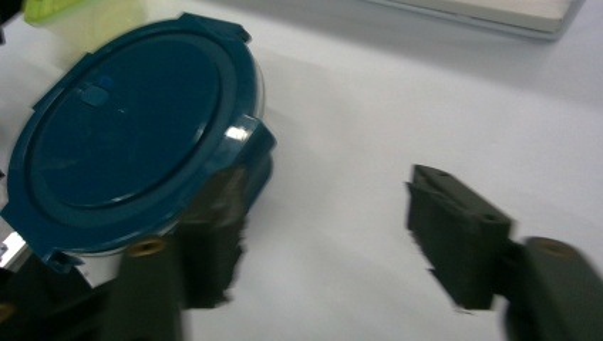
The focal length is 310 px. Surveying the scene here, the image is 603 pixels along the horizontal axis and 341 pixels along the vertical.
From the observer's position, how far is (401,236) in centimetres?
17.0

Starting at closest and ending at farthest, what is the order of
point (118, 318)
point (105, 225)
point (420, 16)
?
1. point (118, 318)
2. point (105, 225)
3. point (420, 16)

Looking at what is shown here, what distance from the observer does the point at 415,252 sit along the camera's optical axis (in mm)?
164

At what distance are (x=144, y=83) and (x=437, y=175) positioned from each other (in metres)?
0.158

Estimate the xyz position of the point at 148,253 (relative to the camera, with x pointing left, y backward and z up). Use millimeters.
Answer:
(32, -64, -17)

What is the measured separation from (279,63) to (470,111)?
0.483 ft

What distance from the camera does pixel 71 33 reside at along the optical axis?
35.5 cm

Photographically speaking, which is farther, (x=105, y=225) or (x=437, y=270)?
(x=105, y=225)

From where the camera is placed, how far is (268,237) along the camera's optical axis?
188 millimetres

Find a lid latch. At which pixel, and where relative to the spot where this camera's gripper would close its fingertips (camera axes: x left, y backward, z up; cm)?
(252, 138), offset (2.9, -1.8, 2.0)

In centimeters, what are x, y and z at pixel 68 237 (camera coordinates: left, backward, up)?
(10.6, -14.0, -3.1)

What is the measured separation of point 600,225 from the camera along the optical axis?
0.150 meters

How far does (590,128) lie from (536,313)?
170mm

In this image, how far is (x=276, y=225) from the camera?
0.191 m

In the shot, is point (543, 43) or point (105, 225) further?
point (543, 43)

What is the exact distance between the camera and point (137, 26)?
1.090 ft

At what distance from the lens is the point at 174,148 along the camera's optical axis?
0.479ft

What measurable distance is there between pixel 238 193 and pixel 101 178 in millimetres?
101
